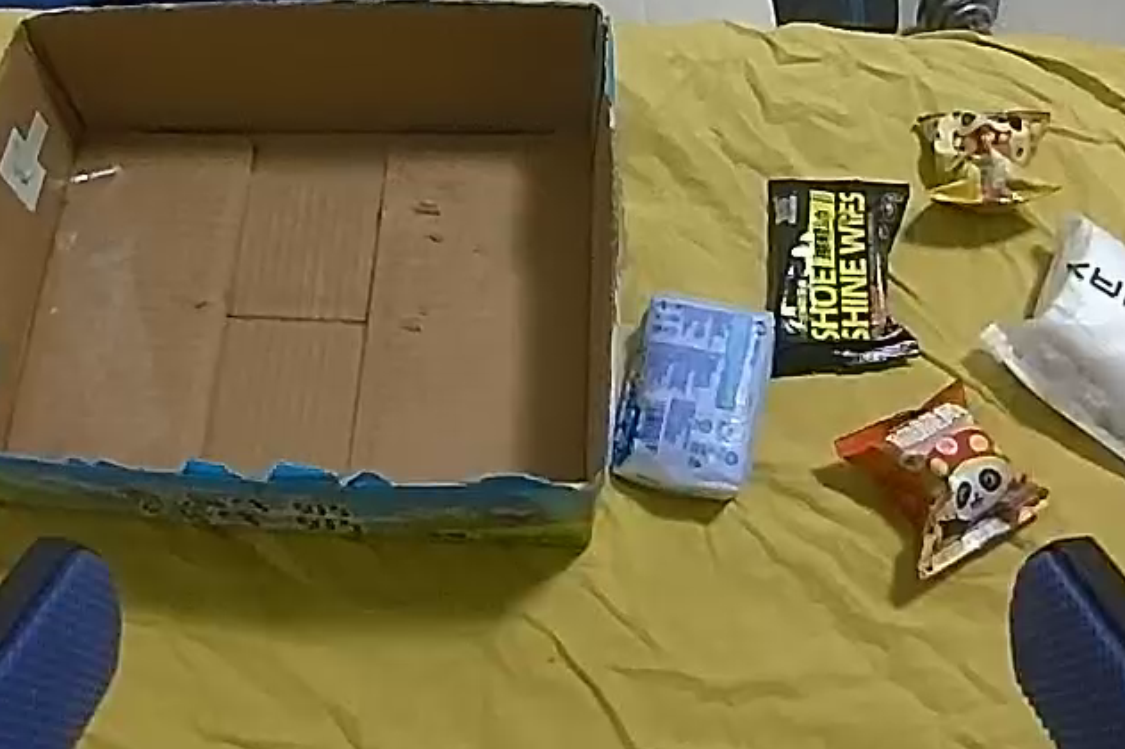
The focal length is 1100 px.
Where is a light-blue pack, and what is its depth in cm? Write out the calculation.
Location: (689, 393)
Endpoints: (676, 494), (709, 303)
Size in pixels = √((709 - 676)² + (494 - 303)²) = 194 px
Actual size ≈ 10.2 cm
Distance = focal length × actual size / size in pixels = 1100 × 10.2 / 194 = 57.8 cm
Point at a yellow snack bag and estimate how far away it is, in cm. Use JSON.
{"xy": [983, 152], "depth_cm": 63.8}
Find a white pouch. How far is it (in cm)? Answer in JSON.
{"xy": [1099, 339], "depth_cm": 54.7}
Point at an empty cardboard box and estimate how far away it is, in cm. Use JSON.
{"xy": [123, 425], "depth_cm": 56.9}
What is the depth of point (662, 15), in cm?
115.8
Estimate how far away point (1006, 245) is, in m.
0.634
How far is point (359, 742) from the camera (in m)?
0.484
